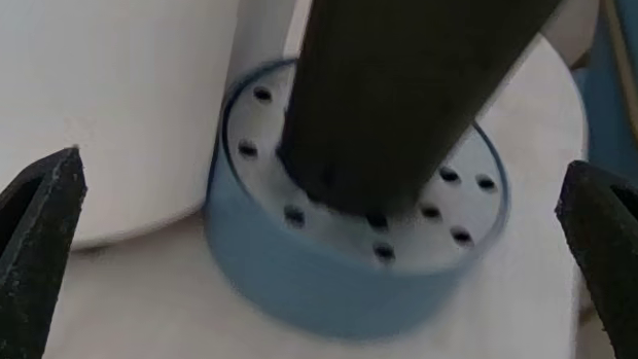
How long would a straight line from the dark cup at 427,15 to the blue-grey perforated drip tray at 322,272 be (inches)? approx 4.0 inches
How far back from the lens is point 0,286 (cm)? It's about 9.1 centimetres away.
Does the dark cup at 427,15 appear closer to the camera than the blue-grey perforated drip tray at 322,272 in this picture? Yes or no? Yes.
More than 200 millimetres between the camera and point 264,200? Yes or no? Yes.
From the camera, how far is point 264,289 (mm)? Estimated at 264 millimetres.
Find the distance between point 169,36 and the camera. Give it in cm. Close to 20.4 centimetres.
